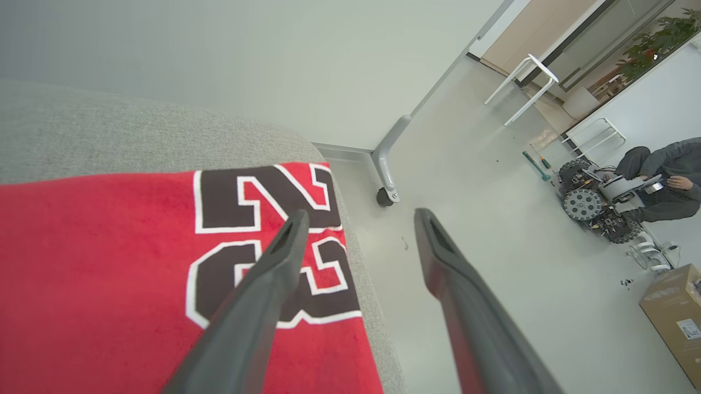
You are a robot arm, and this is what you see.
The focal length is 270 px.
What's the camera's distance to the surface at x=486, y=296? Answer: 6.8 centimeters
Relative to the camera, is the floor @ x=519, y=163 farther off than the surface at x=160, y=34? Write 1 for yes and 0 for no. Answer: 1
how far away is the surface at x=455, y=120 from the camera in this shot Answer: 176.0 centimeters
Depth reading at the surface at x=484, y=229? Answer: 118.2 centimeters
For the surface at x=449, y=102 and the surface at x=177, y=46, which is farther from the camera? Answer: the surface at x=449, y=102
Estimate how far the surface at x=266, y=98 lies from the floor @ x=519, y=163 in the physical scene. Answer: 182.6 centimeters
